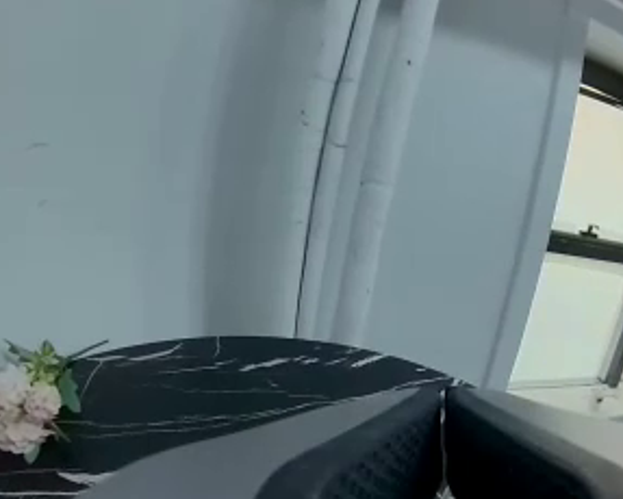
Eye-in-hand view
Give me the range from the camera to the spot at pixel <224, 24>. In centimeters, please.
about 87 cm
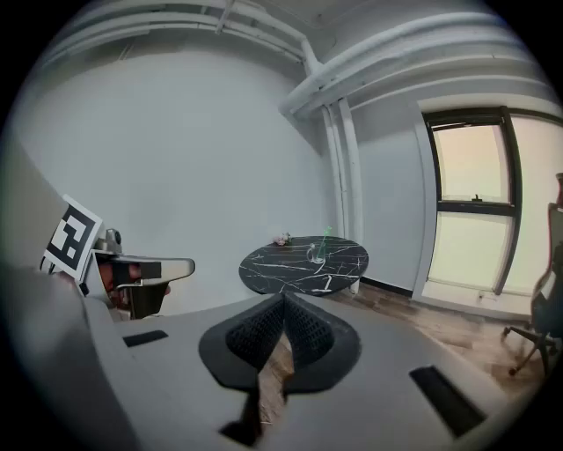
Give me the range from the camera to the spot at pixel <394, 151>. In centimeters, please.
about 92 cm
